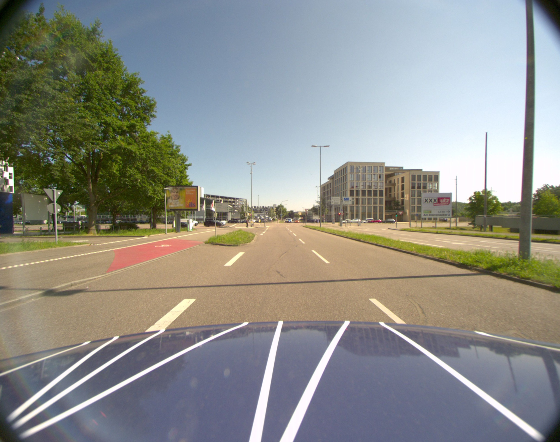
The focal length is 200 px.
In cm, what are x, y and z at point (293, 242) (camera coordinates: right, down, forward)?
(87, 143, 1444)

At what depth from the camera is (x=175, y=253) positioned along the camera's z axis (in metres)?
10.7

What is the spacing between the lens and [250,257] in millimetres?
9013

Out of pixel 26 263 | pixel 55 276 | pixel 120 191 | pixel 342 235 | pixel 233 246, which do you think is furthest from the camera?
pixel 120 191

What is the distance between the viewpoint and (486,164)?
886 inches

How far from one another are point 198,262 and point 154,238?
37.8ft

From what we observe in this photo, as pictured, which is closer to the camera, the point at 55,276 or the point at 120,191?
the point at 55,276

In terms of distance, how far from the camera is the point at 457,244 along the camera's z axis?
12.8 metres

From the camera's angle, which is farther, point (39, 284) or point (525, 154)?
point (39, 284)

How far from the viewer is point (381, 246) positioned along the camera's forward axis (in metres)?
10.3

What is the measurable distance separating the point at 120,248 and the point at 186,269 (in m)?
7.87

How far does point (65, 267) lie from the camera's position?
284 inches

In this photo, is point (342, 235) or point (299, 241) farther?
point (342, 235)

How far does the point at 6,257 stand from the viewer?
8221 mm

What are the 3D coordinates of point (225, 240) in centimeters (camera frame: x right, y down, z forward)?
(-394, 126, 1402)

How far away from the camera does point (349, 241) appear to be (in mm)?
13675

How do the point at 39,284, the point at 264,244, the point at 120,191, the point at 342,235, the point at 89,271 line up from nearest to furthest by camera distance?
the point at 39,284
the point at 89,271
the point at 264,244
the point at 342,235
the point at 120,191

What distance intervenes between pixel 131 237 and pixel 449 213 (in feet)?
146

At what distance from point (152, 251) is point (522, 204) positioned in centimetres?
1474

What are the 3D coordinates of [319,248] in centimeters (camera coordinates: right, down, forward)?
(213, 143, 1099)

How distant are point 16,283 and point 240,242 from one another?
9732 mm

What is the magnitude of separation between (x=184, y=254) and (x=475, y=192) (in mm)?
52843

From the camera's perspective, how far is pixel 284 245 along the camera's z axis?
13.0m
